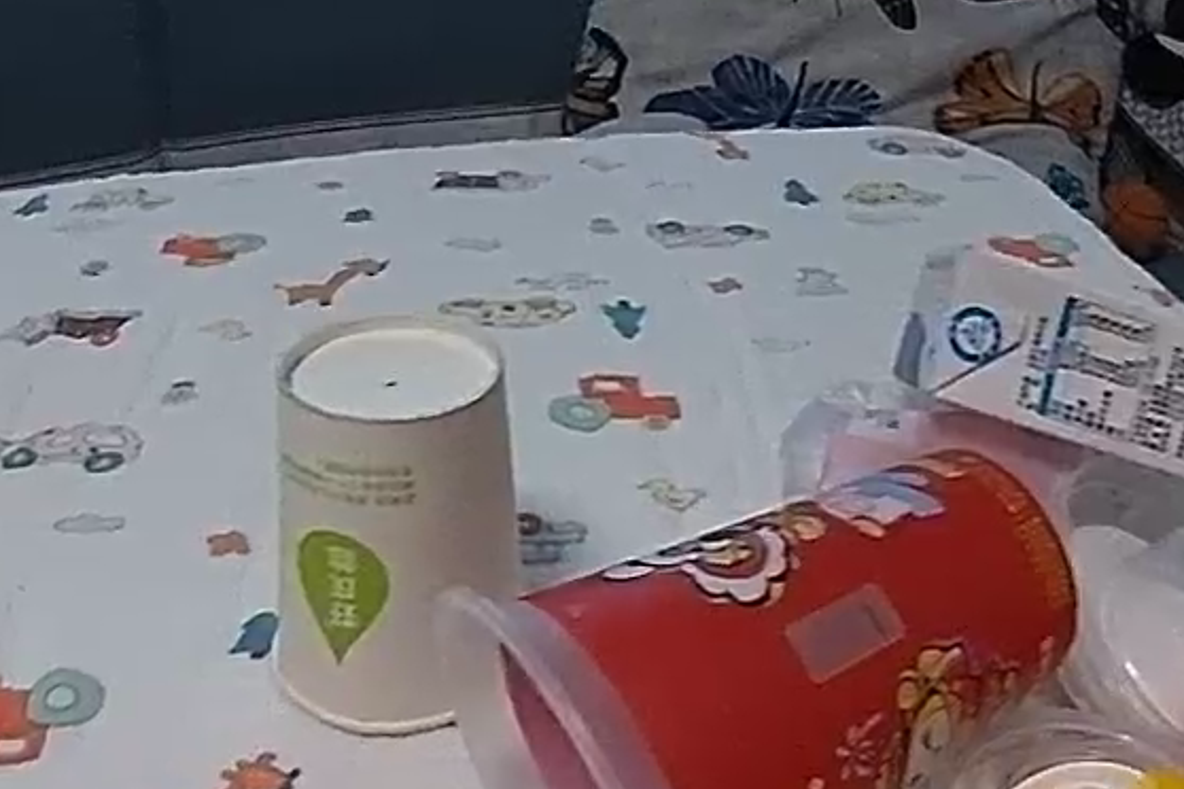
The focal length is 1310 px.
1. If this photo were flipped top-to-bottom, would the red cartoon-printed cup @ <724, 709> be to the left or right of the white paper cup @ <393, 412>?
(A) left
(B) right
B
2. To increase the gap between the red cartoon-printed cup @ <724, 709> and the white paper cup @ <393, 412> by moving only the red cartoon-printed cup @ <724, 709>, do I sweep it left or right in the image?
(A) right
(B) left
A
